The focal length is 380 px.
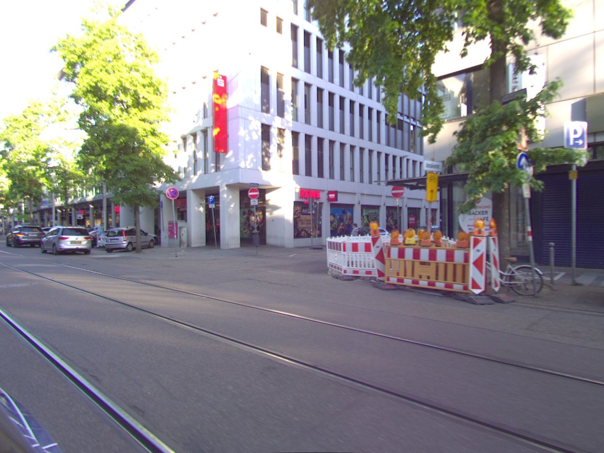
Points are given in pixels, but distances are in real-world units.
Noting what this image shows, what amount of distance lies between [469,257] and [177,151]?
21.7 m

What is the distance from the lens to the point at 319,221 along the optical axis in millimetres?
23817

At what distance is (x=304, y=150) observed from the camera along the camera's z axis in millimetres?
25591

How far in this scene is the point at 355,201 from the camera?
29.7 meters

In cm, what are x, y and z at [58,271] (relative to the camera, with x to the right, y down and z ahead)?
(-827, 150, 1318)

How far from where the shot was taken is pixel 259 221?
26206mm

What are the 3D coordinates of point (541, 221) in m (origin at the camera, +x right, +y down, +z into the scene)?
(7.61, -0.17, 11.65)

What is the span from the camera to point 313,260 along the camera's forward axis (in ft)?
53.4

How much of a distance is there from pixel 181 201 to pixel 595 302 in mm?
25174

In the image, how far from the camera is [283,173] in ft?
80.3

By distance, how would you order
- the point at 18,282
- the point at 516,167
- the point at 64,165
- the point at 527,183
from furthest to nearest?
the point at 64,165
the point at 18,282
the point at 516,167
the point at 527,183

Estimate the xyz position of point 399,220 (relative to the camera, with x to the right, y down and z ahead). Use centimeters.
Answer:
(924, -56, 3509)

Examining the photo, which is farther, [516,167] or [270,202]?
[270,202]

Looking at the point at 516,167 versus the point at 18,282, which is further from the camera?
the point at 18,282

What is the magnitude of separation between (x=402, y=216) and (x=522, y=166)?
27490 millimetres

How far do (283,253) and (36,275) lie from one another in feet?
38.3

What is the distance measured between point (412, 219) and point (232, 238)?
20422 millimetres

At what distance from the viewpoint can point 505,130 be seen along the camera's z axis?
23.8 ft

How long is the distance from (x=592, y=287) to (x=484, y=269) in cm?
279

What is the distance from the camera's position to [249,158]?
22275mm

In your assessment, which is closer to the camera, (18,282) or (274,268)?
(18,282)

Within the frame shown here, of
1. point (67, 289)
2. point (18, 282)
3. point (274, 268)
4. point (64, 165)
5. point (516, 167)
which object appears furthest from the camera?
point (64, 165)

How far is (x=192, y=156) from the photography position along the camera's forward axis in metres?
25.8
